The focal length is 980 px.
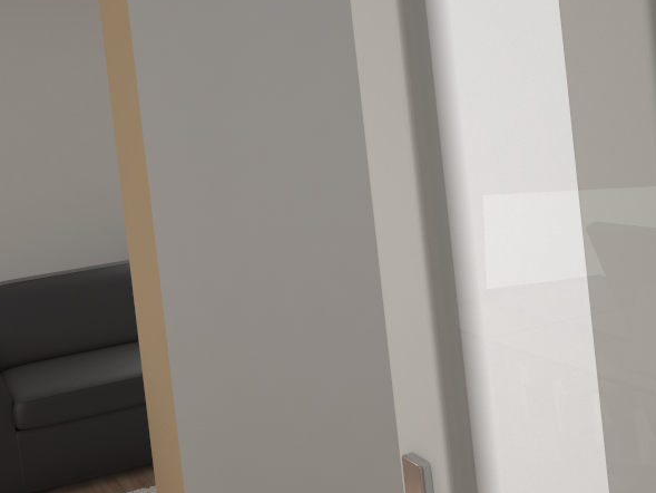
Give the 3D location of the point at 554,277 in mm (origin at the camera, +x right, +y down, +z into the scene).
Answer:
(231, 30, 1032)

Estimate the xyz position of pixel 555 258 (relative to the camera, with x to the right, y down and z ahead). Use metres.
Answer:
(0.23, 0.01, 1.03)

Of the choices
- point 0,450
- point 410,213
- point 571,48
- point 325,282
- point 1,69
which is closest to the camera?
point 571,48

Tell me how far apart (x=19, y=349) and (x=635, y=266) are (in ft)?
14.0

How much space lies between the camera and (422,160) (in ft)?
3.98

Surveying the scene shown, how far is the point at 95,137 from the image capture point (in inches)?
231

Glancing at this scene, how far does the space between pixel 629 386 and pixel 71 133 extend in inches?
206

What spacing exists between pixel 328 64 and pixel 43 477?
2878mm

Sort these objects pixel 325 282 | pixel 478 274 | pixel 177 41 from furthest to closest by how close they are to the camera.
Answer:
1. pixel 325 282
2. pixel 177 41
3. pixel 478 274

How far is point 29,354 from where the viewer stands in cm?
477

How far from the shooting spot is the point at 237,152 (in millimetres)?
2039

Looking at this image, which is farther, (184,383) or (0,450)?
(0,450)

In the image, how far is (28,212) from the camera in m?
5.73

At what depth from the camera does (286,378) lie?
2.13 metres

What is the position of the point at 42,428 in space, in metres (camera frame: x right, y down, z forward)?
(-1.24, 0.78, 4.29)

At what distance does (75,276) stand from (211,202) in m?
3.19

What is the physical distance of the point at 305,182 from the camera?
2112mm

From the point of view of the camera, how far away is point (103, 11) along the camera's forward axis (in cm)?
211

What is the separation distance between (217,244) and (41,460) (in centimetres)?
263

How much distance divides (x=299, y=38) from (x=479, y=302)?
1.06 metres

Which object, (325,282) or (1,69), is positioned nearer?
(325,282)

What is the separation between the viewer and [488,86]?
42.3 inches

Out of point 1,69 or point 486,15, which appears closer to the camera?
point 486,15
